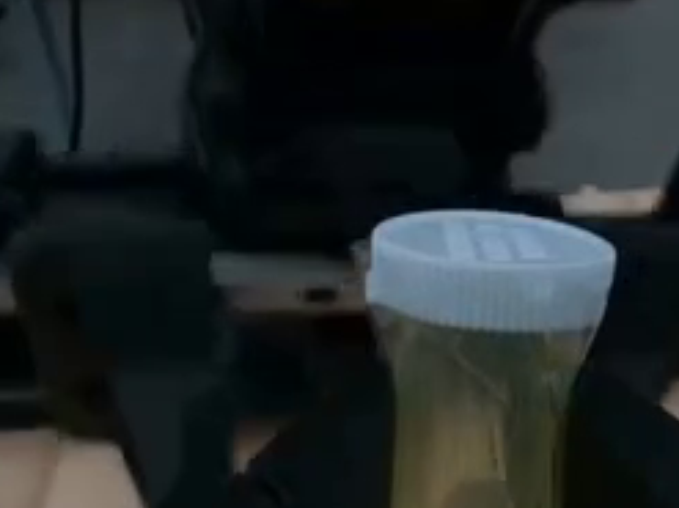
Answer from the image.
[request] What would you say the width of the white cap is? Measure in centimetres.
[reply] 2.7 cm
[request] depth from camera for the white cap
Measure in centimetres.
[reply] 9.6 cm
